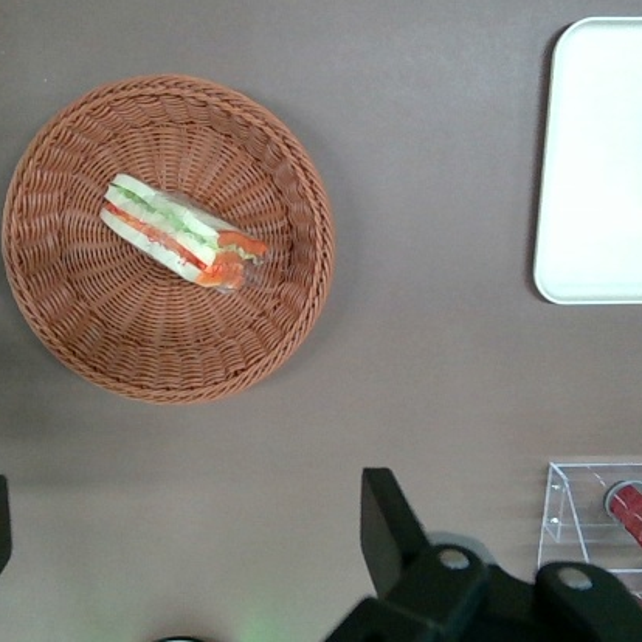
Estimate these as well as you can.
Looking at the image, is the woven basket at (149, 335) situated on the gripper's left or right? left
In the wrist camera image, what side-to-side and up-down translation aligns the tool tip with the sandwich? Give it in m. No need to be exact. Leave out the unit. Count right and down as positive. [-0.05, -0.03]
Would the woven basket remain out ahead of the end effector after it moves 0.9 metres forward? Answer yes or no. no
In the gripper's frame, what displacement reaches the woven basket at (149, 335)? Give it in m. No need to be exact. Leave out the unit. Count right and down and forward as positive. [-0.10, 0.08, 0.42]
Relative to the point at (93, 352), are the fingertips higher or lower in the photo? lower
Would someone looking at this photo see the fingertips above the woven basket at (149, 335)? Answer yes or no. no
